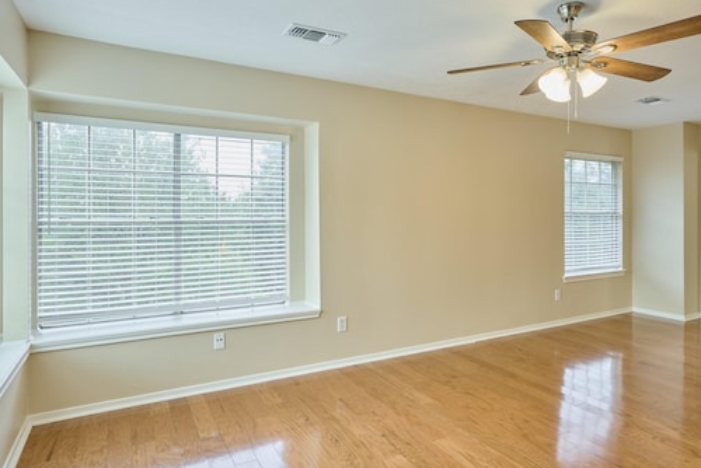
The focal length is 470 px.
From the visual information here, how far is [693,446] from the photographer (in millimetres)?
2576

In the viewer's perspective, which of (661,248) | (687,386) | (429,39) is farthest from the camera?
(661,248)

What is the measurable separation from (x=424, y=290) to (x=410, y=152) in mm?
1316

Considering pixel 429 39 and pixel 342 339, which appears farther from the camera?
pixel 342 339

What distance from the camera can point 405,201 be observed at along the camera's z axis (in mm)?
4278

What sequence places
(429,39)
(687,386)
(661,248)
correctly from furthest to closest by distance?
(661,248) > (687,386) > (429,39)

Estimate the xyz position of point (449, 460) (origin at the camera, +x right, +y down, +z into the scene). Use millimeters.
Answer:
(533, 1208, 2529)

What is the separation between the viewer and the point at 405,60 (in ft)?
10.9

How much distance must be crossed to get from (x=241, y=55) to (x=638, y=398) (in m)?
3.71

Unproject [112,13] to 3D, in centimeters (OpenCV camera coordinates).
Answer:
(-134, -125, 263)

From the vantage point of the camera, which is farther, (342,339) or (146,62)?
(342,339)

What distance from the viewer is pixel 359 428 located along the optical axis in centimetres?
292

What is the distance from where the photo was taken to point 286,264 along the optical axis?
4031mm

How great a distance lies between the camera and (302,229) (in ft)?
13.4

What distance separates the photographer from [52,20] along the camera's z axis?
273 cm

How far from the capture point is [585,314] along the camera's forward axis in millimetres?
5587

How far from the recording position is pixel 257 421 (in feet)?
9.98

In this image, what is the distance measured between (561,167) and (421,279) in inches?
92.9

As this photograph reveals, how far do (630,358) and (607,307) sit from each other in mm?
1795

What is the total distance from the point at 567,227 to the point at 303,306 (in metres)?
3.43

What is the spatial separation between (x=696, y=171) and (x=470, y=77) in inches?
148

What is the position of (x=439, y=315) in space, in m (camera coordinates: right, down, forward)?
(0.87, 0.79, 4.53)
